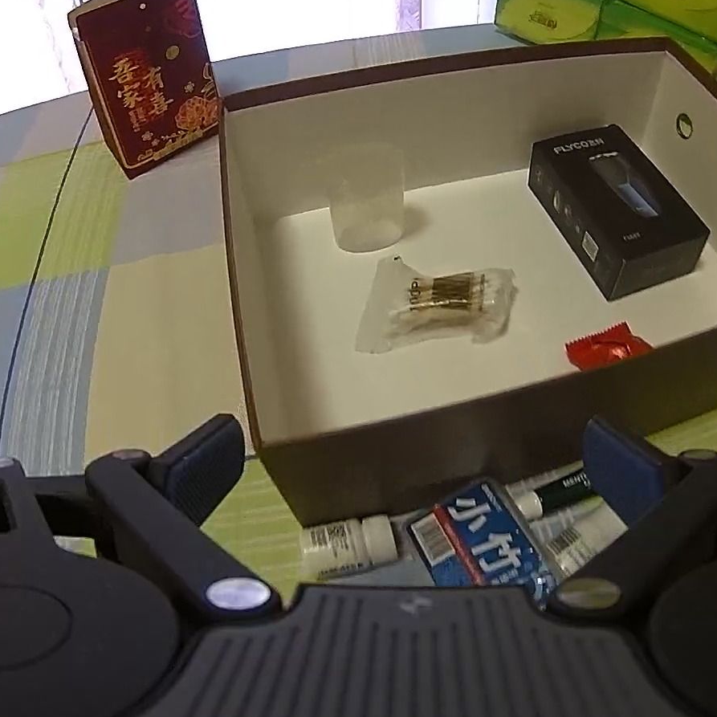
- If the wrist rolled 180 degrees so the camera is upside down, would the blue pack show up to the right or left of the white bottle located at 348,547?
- Left.
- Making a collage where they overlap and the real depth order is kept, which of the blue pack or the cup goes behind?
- The cup.
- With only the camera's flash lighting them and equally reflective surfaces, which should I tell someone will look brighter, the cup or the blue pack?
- The blue pack.
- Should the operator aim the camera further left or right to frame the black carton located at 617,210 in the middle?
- Right.
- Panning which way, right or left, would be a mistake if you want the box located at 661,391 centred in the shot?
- Left.
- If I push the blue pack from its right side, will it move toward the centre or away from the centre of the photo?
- Toward the centre.
